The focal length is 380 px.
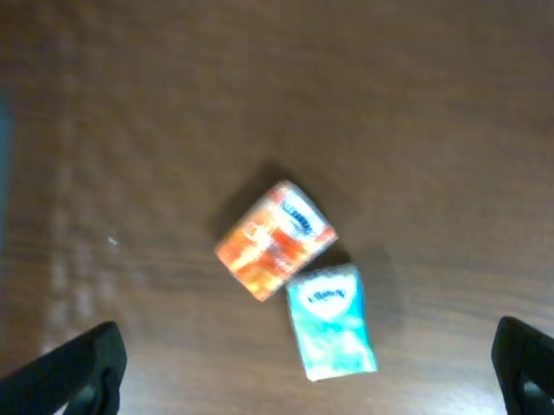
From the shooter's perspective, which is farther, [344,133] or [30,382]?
[344,133]

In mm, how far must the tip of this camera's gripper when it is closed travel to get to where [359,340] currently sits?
183

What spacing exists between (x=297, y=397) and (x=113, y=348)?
248 mm

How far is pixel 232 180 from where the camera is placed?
296 millimetres

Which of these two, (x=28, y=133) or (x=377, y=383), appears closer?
(x=377, y=383)

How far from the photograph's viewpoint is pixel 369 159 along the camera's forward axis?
0.920 ft

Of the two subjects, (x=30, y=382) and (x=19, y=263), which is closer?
(x=30, y=382)

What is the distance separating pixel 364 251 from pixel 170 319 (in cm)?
16.7

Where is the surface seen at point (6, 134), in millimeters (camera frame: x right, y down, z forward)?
(-213, -58, 316)

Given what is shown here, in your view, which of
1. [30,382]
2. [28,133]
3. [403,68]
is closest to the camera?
[30,382]

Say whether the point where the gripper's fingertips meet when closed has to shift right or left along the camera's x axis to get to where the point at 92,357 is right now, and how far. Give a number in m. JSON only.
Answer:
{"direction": "left", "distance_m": 0.048}

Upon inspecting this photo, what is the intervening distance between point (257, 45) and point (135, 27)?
96mm

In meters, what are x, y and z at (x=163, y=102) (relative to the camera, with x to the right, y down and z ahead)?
(-0.087, -0.082, 0.299)

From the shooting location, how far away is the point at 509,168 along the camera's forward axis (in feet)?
0.87

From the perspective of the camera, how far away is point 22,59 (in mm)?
312

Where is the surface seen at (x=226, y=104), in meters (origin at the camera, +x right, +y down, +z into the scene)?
(-0.038, -0.079, 0.292)

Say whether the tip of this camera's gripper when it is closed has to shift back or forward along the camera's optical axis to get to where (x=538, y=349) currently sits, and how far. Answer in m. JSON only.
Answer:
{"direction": "back", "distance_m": 0.023}

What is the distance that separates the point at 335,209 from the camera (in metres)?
0.29

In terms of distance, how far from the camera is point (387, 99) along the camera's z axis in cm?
27.5

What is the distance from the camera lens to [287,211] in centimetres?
27.0

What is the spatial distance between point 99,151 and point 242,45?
5.52 inches

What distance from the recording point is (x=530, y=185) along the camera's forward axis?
0.869ft

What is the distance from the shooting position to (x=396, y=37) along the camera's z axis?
0.27 m

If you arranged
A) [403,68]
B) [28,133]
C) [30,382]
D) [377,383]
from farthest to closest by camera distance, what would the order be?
[28,133], [377,383], [403,68], [30,382]

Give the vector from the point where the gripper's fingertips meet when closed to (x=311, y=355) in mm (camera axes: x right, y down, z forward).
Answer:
(17, 73, 174)

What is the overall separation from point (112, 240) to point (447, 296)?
0.27 meters

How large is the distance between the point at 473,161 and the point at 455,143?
0.78 inches
